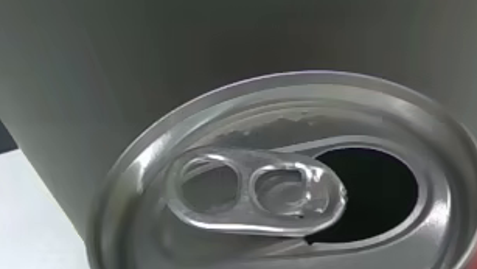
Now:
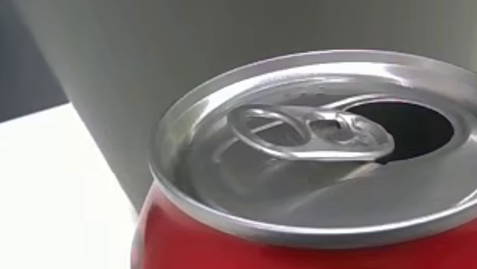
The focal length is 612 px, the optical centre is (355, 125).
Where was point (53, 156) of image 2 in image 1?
[27, 198]
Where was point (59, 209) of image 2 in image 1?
[28, 260]
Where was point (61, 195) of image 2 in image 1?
[32, 244]
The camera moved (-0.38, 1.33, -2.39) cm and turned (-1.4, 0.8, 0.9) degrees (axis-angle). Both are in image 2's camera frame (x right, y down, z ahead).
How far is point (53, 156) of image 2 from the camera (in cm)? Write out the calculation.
In image 1: (27, 198)
Lens distortion: small
Without the rotation = (27, 198) rotated by (1.4, -0.8, -0.9) degrees = (18, 189)
Disparity in x = 18 − 53 = -35 px
Pixels from centre = 18 − 355 = -337 px
Depth = (focal length × move right − pixels from centre × move ahead) ÷ disparity = (612 × (-0.38) − (-337) × (-2.39)) ÷ (-35) = (-232.56 − 805.43) ÷ (-35) = -1037.99 ÷ (-35) = 29.7 cm
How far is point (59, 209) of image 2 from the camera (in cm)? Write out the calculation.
In image 1: (28, 260)
Lens distortion: small
Without the rotation = (28, 260) rotated by (1.4, -0.8, -0.9) degrees = (21, 251)
Disparity in y = 251 − 209 = 42 px
Pixels from centre = 251 − 125 = 126 px
Depth = (focal length × move down − pixels from centre × move ahead) ÷ disparity = (612 × 1.33 − 126 × (-2.39)) ÷ 42 = (813.96 − (-301.14)) ÷ 42 = 1115.1 ÷ 42 = 26.5 cm
